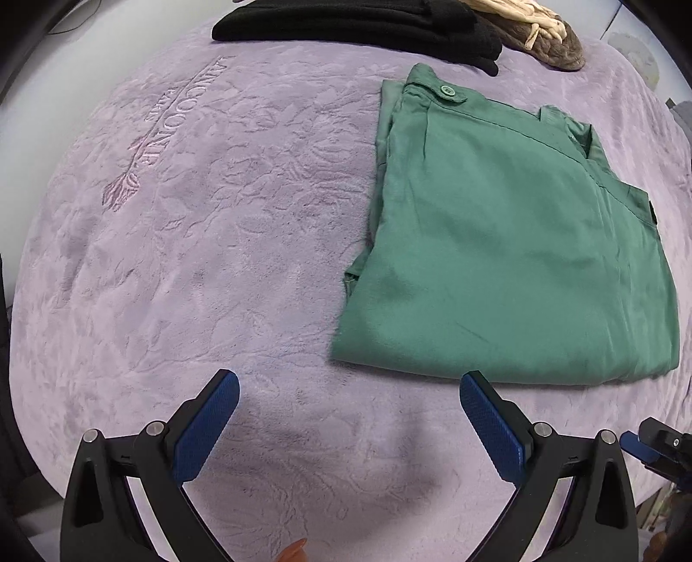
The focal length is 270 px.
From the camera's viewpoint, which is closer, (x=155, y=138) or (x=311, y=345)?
(x=311, y=345)

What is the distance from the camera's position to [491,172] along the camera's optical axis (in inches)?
7.43

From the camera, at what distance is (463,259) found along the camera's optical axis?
0.549ft

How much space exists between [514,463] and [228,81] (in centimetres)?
38.3

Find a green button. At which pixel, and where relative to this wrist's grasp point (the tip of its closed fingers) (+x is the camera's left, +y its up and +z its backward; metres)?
(447,90), offset (-0.100, 0.238, -0.064)

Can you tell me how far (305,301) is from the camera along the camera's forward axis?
0.17 metres

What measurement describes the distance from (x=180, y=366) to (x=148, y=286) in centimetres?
6.9

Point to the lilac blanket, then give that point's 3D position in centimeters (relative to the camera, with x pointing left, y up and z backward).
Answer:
(216, 259), at (9.2, 2.4, -16.9)

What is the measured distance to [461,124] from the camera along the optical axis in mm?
193

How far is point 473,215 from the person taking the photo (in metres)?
0.18

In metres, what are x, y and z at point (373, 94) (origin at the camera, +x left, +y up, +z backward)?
(-0.026, 0.199, -0.209)

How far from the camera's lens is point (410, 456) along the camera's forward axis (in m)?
0.14

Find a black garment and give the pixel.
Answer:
[355, 21]

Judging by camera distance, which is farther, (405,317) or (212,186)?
(212,186)

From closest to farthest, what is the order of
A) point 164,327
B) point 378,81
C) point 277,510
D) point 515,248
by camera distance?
point 277,510
point 164,327
point 515,248
point 378,81

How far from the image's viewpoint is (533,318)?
0.529ft

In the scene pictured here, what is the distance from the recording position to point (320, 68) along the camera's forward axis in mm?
221

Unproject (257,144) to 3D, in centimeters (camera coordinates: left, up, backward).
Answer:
(7.6, 12.7, -19.1)

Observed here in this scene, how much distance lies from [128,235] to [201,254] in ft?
0.29

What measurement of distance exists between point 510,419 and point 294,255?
0.15 m
